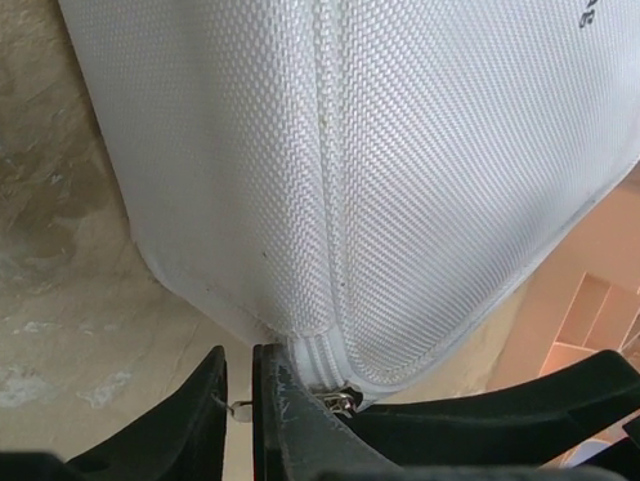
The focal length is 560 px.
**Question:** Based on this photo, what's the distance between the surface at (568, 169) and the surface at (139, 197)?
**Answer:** 14.2 cm.

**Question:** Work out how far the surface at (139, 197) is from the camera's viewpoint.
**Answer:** 16.4 cm.

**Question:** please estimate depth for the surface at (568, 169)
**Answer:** 19.5 cm.

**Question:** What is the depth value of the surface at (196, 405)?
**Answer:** 9.9 cm.

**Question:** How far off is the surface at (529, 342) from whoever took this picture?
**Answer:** 58.2 cm.

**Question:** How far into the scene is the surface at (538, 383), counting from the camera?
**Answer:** 19.3 cm.

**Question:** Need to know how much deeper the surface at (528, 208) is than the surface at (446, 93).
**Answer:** 5.6 cm.

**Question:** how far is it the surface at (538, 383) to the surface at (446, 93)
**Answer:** 11.4 cm.

